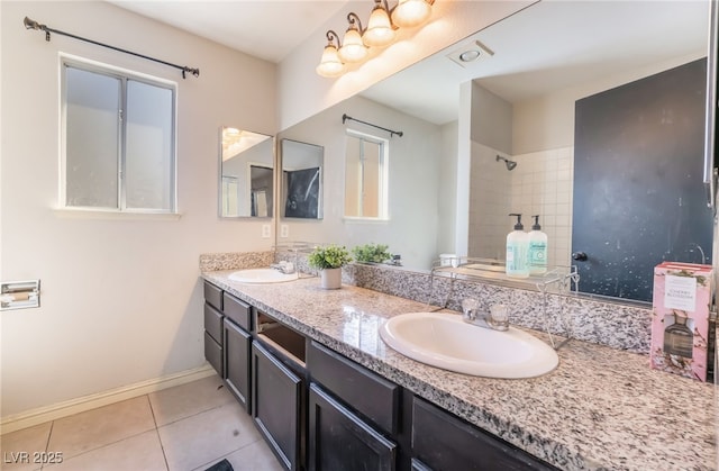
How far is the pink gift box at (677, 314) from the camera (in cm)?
69.7
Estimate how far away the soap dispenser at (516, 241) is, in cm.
111.0
